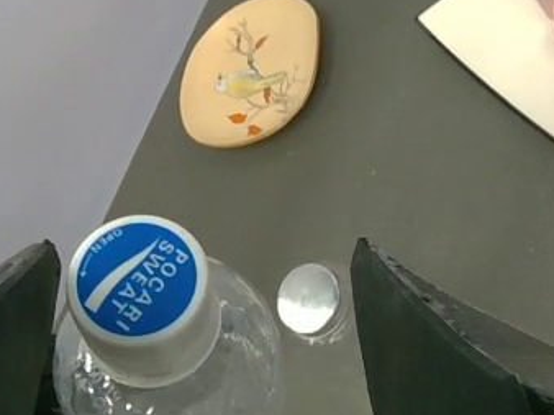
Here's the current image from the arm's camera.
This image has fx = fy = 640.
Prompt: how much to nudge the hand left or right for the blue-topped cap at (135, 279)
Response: 0.013 metres to the left

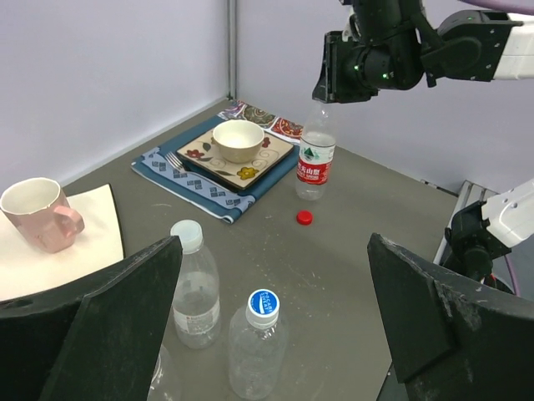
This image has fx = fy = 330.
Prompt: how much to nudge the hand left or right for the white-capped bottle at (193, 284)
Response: 0.088 metres to the left

